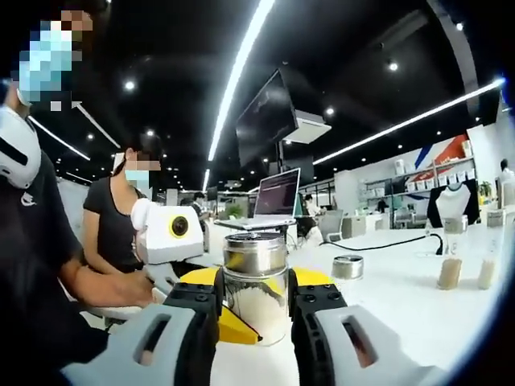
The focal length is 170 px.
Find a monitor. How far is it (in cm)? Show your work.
Location: (278, 190)
Endpoints: (274, 214), (278, 174)
Size in the image = √((278 - 274)² + (214 - 174)²) = 40 px
Physical size ≈ 21.5 cm
Depth = focal length × physical size / size in the image = 170 × 21.5 / 40 = 91.4 cm
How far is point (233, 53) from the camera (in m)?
1.822
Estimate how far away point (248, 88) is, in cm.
264.3
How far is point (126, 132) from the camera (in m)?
3.456
